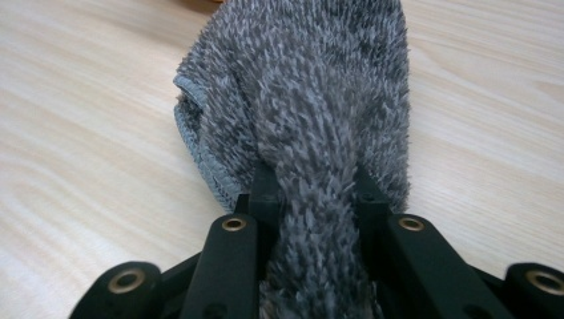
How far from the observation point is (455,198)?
14.3cm

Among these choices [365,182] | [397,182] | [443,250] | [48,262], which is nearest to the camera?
[443,250]

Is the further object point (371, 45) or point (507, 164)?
point (507, 164)

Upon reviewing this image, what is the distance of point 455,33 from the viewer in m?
0.197

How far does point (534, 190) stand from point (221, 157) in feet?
0.508

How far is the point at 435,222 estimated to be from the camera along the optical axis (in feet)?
0.452

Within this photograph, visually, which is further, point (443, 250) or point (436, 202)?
point (436, 202)

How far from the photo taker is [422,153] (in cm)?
15.5

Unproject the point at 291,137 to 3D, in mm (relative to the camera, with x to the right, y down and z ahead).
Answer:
(3, -6, 85)

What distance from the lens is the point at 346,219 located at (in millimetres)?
75

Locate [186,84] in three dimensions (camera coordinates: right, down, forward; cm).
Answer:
(-4.4, -3.5, 13.3)

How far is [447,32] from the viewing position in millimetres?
198

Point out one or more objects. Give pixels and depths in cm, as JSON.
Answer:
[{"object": "cloth", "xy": [313, 100], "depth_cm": 8.8}]

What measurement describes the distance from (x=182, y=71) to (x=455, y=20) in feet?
0.627

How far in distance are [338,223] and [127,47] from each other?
0.193m

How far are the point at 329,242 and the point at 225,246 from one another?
0.026m

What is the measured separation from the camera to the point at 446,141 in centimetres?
15.9

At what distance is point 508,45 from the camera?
0.628ft
